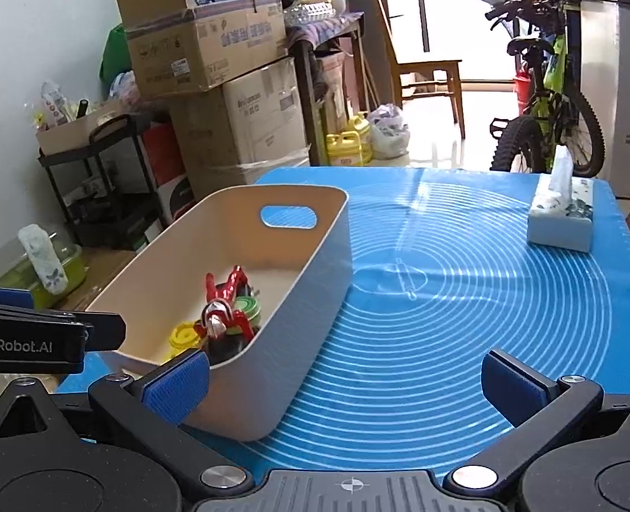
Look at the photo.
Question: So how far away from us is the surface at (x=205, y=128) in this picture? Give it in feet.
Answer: around 4.0 feet

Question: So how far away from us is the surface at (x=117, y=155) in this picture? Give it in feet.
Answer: around 4.3 feet

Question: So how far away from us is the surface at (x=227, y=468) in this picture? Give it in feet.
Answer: around 0.2 feet

